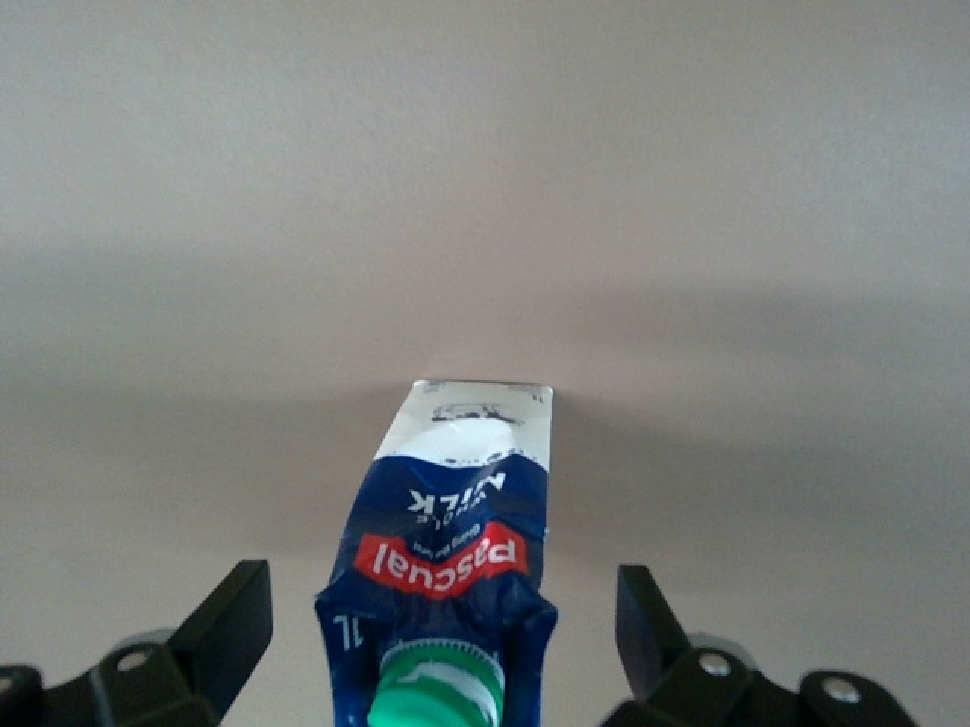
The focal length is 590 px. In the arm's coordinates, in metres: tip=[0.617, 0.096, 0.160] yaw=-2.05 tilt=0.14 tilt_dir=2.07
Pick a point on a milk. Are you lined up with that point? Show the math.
Milk: pixel (447, 591)
Going straight down, the gripper lands at: (450, 579)
Gap right in the picture: about 0.000 m
Gap up in the picture: about 0.001 m
Picture right, in the arm's axes = (cos(yaw), sin(yaw)) = (cos(-2.05), sin(-2.05)) = (-0.461, -0.887)
Picture up, in the arm's axes = (-sin(yaw), cos(yaw)) = (0.887, -0.461)
Move = gap right * picture right + gap up * picture up = 0.000 * (-0.461, -0.887) + 0.001 * (0.887, -0.461) = (0.001, 0.000) m
Target = tip + move = (0.617, 0.096) + (0.001, 0.000) = (0.618, 0.096) m
Length of the move = sqrt(0.001^2 + 0.000^2) = 0.001 m
Lined up (within 0.02 m)? 0.001 < 0.02, so yes
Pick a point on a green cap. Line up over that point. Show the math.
Green cap: pixel (437, 697)
Going straight down, the gripper lands at: (450, 579)
Gap right in the picture: about 0.001 m
Gap up in the picture: about -0.009 m
Picture right, in the arm's axes = (cos(yaw), sin(yaw)) = (cos(-2.05), sin(-2.05)) = (-0.461, -0.887)
Picture up, in the arm's axes = (-sin(yaw), cos(yaw)) = (0.887, -0.461)
Move = gap right * picture right + gap up * picture up = 0.001 * (-0.461, -0.887) + (-0.009) * (0.887, -0.461) = (-0.008, 0.003) m
Target = tip + move = (0.617, 0.096) + (-0.008, 0.003) = (0.609, 0.099) m
Length of the move = sqrt((-0.008)^2 + 0.003^2) = 0.009 m
Lined up before the move (within 0.02 m)? 0.009 < 0.02, so yes
